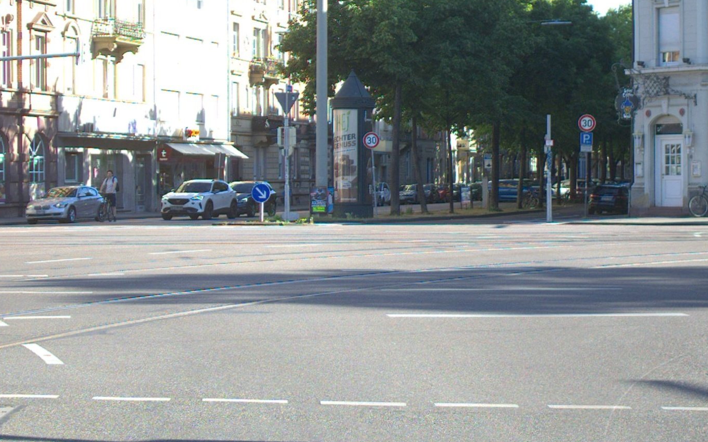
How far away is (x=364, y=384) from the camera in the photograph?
39.3 ft

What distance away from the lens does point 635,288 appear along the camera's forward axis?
67.9 feet

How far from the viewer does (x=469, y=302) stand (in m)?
18.9

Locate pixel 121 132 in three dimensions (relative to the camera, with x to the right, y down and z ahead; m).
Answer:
(-10.36, -3.90, 78.71)

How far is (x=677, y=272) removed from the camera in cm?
2346

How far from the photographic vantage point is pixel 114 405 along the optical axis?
1067cm

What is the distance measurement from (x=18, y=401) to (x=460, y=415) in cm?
266

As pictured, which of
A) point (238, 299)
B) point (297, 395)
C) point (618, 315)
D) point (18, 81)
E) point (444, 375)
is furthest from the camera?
point (18, 81)

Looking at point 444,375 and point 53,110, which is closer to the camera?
point 444,375

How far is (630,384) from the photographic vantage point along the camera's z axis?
1231 centimetres

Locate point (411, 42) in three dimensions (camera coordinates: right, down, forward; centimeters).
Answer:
(220, -677, 6755)

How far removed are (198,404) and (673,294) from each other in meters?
10.3

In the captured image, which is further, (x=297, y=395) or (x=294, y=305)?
(x=294, y=305)

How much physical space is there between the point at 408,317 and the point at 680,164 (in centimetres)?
4392

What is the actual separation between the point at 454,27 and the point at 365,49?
3558 millimetres

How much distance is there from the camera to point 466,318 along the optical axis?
1687 centimetres

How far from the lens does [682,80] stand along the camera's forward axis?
193 feet

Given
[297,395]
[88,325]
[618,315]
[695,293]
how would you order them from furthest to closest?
[695,293]
[618,315]
[88,325]
[297,395]

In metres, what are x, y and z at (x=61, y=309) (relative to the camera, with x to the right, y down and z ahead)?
(-2.88, 0.87, 17.40)

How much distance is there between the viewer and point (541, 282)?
852 inches

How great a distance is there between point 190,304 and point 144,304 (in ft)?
1.61

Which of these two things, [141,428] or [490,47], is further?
[490,47]

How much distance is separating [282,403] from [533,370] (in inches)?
104
